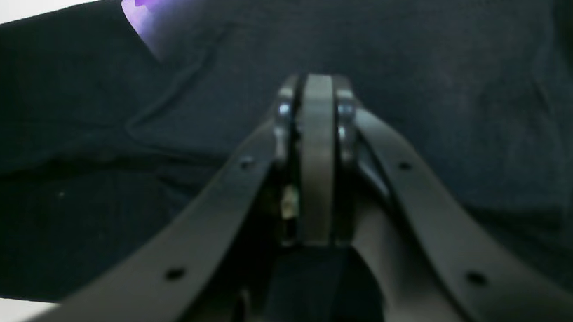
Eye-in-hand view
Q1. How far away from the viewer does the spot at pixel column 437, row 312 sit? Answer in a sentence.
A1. The spot at pixel column 437, row 312 appears at a camera distance of 2.3 in.

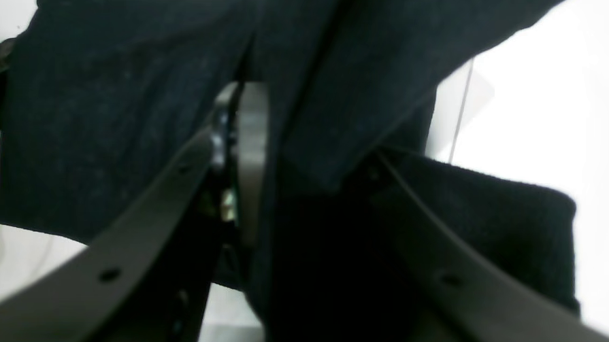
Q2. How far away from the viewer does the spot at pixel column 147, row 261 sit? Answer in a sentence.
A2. The spot at pixel column 147, row 261 appears at a camera distance of 2.3 in.

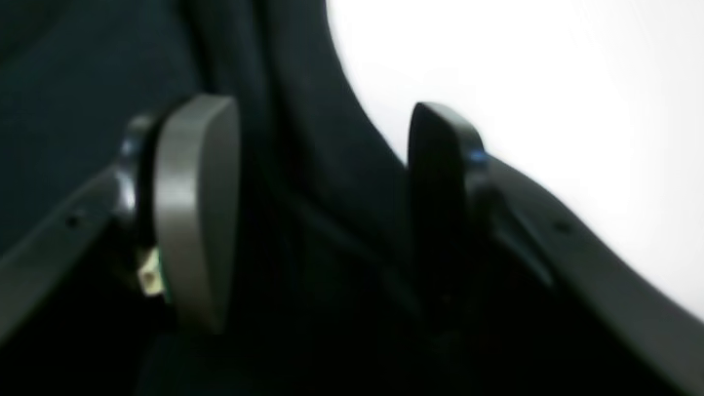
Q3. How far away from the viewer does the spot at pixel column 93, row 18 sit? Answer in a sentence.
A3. The spot at pixel column 93, row 18 appears at a camera distance of 6.8 in.

